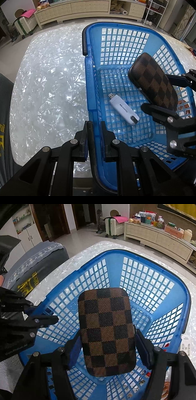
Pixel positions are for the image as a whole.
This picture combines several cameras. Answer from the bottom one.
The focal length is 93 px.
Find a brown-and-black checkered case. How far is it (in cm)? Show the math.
Position in the image: (106, 332)
Opposite edges: (80, 335), (135, 328)
Span in the image = sqrt((135 - 80)^2 + (335 - 328)^2) = 55 px
Actual span: about 6.1 cm
Distance from the camera = focal length * actual span / span in the image = 93 * 6.1 / 55 = 10.3 cm
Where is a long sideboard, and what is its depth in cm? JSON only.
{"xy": [168, 242], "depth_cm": 87.7}
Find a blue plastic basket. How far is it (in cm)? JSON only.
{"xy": [187, 302], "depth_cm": 10.2}
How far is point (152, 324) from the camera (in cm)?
20.4
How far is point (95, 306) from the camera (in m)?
0.101
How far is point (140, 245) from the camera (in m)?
1.251
